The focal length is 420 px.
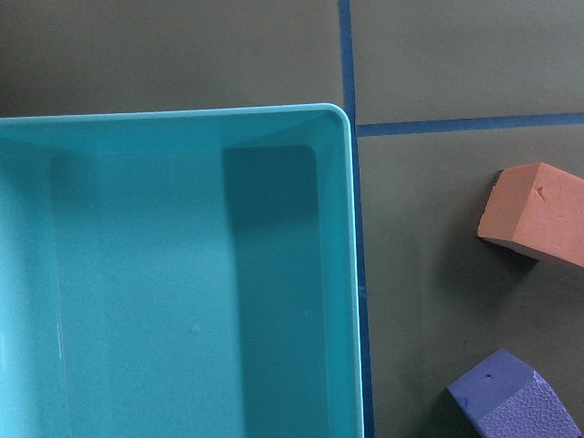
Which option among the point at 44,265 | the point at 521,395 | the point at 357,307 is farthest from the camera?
the point at 44,265

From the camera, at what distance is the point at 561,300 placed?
0.373m

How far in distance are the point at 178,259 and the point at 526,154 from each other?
0.310 meters

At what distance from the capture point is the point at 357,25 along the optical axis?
1.167 ft

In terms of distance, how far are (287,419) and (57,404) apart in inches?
7.62

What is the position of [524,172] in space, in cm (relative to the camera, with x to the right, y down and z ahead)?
(17.8, -3.7, 32.6)

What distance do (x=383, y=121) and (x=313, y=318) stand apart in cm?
17.8

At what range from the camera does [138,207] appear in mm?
354

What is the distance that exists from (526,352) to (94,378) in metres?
0.374

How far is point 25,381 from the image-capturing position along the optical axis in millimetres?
329

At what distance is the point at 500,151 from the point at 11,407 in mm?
437

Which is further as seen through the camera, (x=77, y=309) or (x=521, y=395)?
(x=77, y=309)

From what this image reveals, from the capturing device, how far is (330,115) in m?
0.263

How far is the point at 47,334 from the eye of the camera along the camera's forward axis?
1.140ft

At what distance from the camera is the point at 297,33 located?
0.354 metres

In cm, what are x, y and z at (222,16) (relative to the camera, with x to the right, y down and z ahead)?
(-5.8, -17.0, 35.1)

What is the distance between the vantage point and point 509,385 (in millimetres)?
328

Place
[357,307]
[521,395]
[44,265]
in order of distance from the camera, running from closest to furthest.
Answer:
[357,307], [521,395], [44,265]

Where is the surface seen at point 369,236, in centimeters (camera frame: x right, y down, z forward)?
(6.6, 1.3, 36.4)

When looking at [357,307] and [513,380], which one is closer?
[357,307]

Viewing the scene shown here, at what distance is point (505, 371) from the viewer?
1.133 ft

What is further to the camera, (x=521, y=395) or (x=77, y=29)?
(x=77, y=29)

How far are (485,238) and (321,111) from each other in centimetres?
19.3
